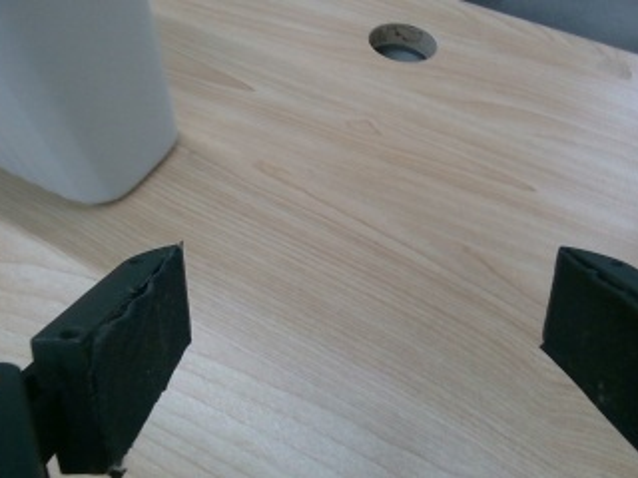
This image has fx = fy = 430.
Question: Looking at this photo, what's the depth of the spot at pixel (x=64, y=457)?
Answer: I'd say 2.5 inches.

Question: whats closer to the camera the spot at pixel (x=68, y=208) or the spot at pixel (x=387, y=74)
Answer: That's the spot at pixel (x=68, y=208).

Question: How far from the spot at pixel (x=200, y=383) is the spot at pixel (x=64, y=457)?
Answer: I get 4.2 inches.

